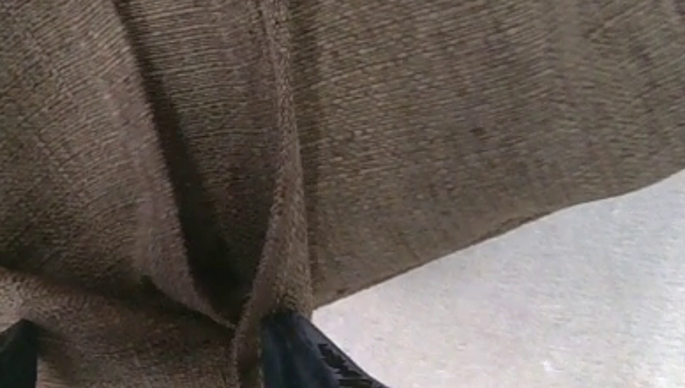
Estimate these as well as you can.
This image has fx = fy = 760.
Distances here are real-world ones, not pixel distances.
Estimate the distance that separates the point at <652, 27> and the point at <228, 332>.
Answer: Just about 90mm.
what depth is the point at <228, 332> at
Answer: Around 144mm.
Now find how far the point at <523, 173> is from the point at <0, 270>.
Answer: Around 96mm.
Checking: how far is the point at <180, 133> from my camera right now?
Answer: Roughly 134mm from the viewpoint.
Can you tell how far the point at <652, 27> is from the camera?
Answer: About 135mm.
